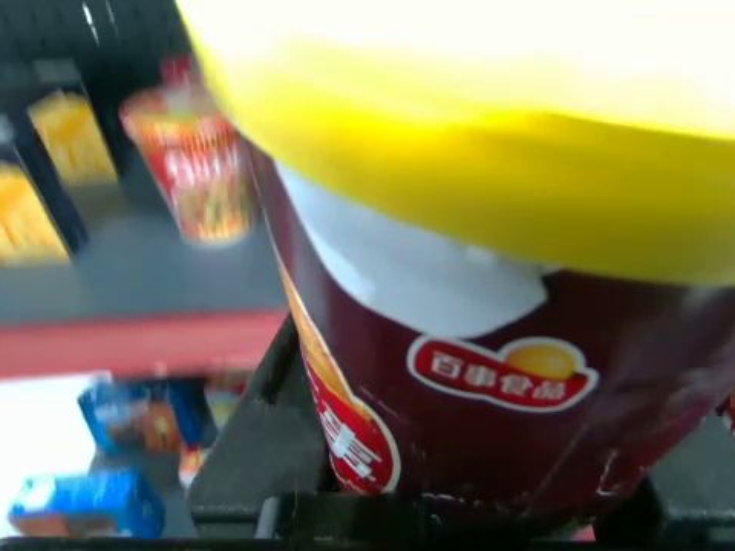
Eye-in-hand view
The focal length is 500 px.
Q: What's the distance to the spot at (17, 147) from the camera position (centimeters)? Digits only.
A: 37.2
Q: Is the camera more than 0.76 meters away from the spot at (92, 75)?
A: No
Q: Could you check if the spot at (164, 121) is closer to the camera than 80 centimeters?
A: Yes
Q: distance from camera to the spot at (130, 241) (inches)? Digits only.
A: 17.4
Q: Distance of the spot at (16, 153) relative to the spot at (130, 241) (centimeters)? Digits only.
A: 9.9
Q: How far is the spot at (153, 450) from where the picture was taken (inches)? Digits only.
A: 28.3
